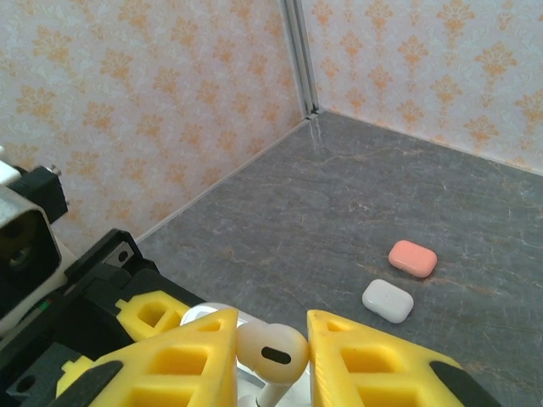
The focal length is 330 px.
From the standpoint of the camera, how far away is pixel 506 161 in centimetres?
58.9

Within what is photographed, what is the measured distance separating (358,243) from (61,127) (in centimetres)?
53.6

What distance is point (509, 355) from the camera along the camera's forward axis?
36.1cm

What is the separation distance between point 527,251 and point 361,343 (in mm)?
494

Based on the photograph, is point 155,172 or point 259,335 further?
point 155,172

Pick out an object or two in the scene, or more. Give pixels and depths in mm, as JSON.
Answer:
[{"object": "pink case", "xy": [413, 258], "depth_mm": 455}, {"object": "closed white case", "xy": [388, 301], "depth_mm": 420}]

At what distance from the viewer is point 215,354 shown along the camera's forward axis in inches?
2.62

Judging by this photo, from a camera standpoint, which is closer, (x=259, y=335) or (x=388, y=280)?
(x=259, y=335)

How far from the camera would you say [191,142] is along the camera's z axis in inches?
28.99

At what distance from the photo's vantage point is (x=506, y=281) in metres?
0.420

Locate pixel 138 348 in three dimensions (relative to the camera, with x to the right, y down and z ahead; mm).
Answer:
(-28, 31, 69)

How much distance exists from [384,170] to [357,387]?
0.612 metres

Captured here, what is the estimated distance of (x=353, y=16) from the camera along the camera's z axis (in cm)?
65.8

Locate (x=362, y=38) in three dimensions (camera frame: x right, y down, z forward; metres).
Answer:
(0.179, -0.330, 0.671)

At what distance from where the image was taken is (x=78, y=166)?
60.7 centimetres

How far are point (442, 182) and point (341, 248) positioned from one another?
0.219 meters

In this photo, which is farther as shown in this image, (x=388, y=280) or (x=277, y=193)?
(x=277, y=193)

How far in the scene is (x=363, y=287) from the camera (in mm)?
464
